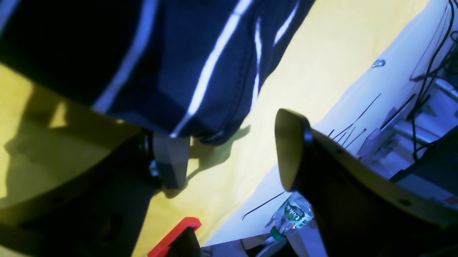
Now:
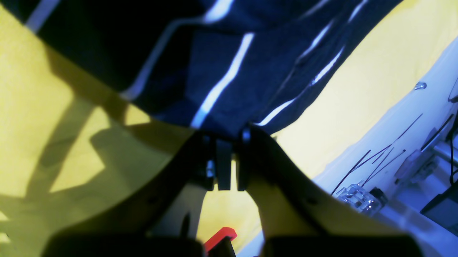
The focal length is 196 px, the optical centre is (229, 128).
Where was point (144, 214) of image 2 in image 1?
on the gripper
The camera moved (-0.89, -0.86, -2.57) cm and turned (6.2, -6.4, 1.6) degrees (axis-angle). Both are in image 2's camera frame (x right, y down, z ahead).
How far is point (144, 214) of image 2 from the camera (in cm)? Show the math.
In image 1: it moves with the camera, so can't triangulate
Depth by eye ≈ 5.3 cm
